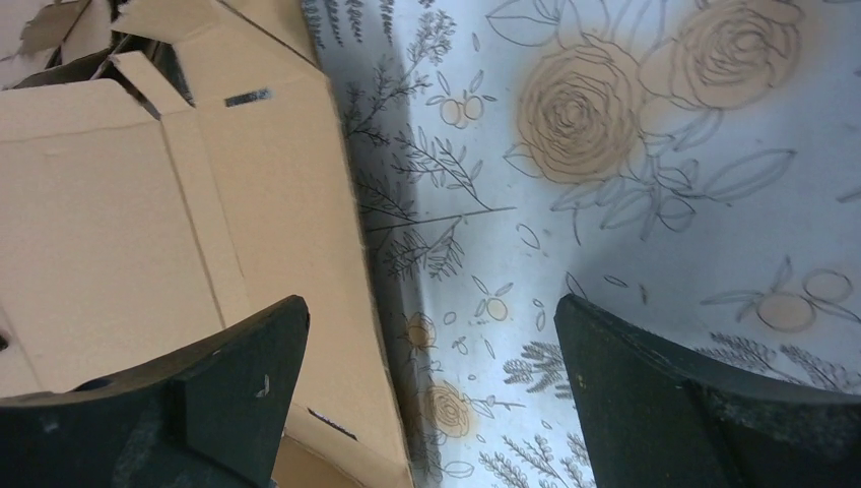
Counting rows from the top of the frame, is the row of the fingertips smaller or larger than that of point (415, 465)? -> smaller
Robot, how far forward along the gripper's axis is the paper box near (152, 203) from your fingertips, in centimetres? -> 10.7
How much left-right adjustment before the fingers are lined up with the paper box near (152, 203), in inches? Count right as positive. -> -6.6
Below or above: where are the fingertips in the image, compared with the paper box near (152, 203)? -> below
